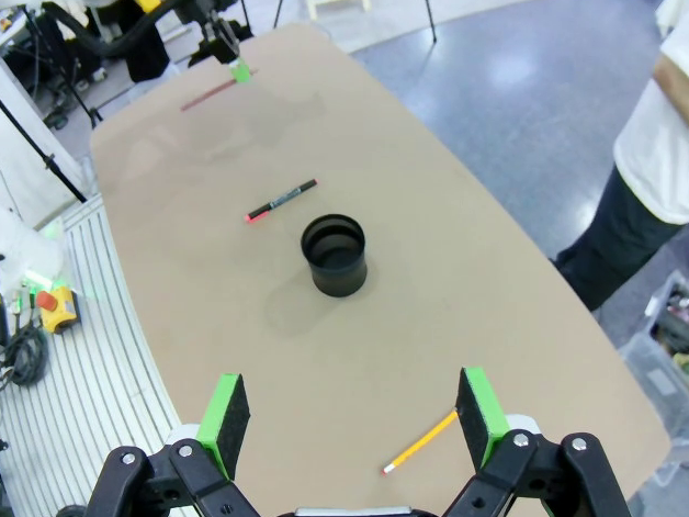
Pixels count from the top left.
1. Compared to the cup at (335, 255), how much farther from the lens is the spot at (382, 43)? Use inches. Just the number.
67.2
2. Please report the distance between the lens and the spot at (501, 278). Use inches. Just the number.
22.5
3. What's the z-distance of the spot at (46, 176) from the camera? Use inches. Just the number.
65.4
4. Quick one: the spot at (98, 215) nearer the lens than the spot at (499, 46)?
Yes
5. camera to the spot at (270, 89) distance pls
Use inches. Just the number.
30.7
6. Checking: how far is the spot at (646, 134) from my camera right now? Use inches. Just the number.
24.6
